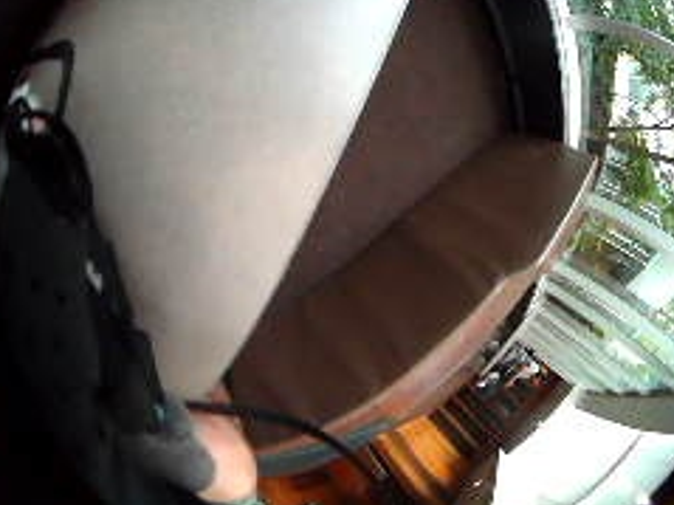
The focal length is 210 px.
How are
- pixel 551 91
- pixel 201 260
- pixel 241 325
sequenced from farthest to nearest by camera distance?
pixel 551 91 → pixel 241 325 → pixel 201 260

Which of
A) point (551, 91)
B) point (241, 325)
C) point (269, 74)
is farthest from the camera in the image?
point (551, 91)

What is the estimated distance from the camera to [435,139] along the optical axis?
630 mm

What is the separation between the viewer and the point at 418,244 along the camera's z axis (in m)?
0.64

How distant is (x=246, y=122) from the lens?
0.215 feet

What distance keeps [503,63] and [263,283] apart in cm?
119.1

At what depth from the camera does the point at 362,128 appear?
0.54m

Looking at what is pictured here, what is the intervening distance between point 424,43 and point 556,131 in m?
0.69

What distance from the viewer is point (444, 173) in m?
0.72

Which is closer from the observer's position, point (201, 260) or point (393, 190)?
point (201, 260)

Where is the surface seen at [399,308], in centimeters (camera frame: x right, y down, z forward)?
(16.1, 15.5, 55.3)

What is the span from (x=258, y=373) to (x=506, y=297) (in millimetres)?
791

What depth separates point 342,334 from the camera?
59.9cm

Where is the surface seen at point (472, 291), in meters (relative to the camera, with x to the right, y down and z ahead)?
(0.324, 0.108, 0.457)

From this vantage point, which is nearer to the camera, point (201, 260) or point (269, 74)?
point (269, 74)

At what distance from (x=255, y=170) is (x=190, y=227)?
1.40 inches

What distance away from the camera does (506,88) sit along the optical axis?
586 millimetres

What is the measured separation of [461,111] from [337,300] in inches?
32.39

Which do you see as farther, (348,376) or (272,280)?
(348,376)

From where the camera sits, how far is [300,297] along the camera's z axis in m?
0.79

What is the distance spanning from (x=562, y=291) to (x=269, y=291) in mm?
3107

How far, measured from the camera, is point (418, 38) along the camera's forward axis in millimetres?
411

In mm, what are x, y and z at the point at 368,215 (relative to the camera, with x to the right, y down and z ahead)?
(102, -122, 702)
